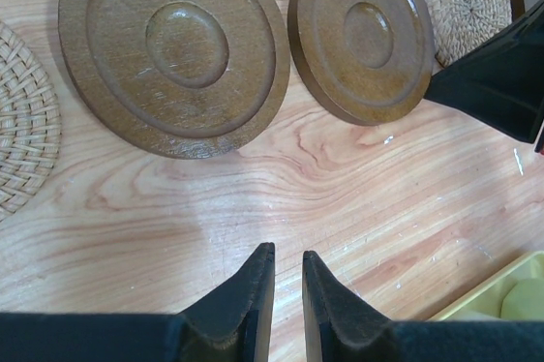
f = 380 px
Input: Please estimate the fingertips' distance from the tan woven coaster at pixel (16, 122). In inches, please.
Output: About 4.8 inches
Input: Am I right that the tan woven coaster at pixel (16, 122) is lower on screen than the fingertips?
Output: No
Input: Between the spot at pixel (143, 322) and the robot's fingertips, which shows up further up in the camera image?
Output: The robot's fingertips
